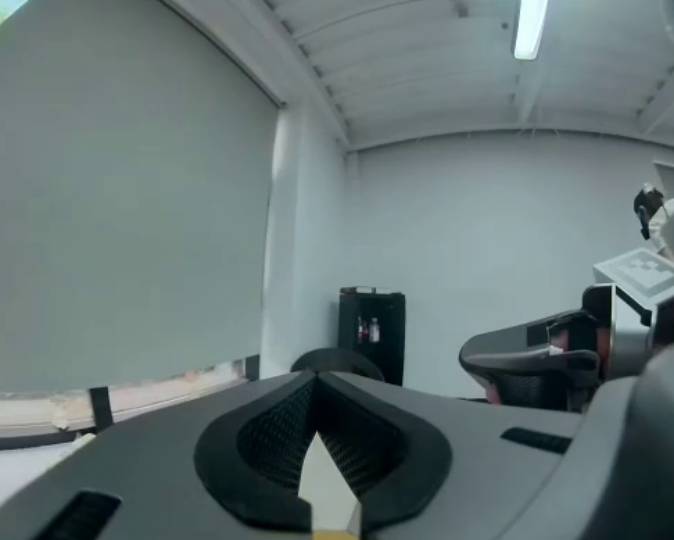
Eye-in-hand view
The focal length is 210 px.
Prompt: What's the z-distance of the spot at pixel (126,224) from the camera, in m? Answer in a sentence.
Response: The depth of the spot at pixel (126,224) is 0.572 metres.

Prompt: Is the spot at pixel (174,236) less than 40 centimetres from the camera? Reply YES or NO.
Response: NO

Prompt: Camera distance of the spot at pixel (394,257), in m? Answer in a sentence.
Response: The depth of the spot at pixel (394,257) is 2.100 metres.

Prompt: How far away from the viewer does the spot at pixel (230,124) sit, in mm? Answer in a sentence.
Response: The distance from the camera to the spot at pixel (230,124) is 1034 millimetres.

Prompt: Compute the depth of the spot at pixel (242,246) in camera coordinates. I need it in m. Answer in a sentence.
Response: The spot at pixel (242,246) appears at a camera distance of 1.185 metres.

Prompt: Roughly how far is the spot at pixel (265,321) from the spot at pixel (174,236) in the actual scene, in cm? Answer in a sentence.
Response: In the real scene, the spot at pixel (265,321) and the spot at pixel (174,236) are separated by 78.2 centimetres, point to point.

